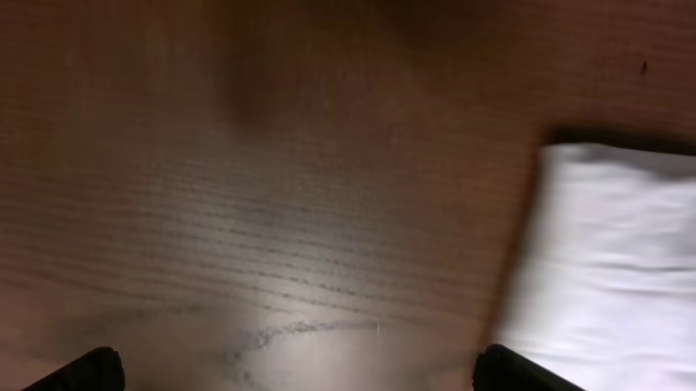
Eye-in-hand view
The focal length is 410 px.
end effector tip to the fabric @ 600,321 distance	21.1 cm
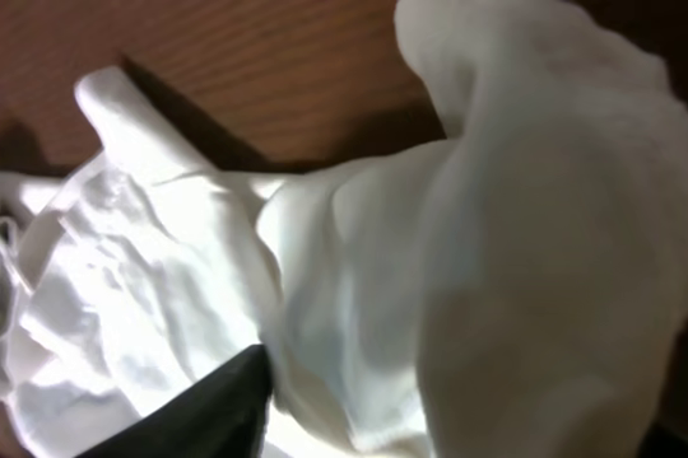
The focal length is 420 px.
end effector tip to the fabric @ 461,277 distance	4.3 cm
